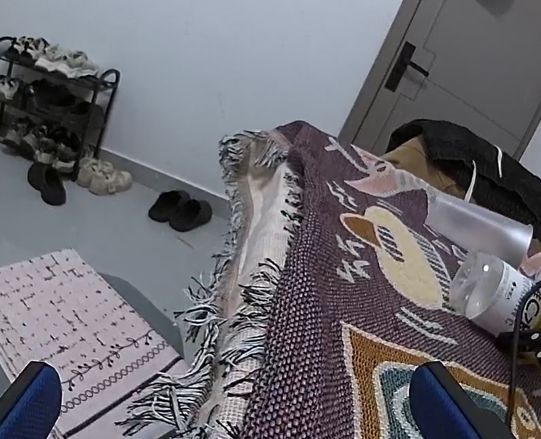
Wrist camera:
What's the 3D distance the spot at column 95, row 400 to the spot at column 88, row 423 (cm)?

3.6 centimetres

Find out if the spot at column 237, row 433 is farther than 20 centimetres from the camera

No

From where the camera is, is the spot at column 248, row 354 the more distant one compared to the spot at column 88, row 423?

No

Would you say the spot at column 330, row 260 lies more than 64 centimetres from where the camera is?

No

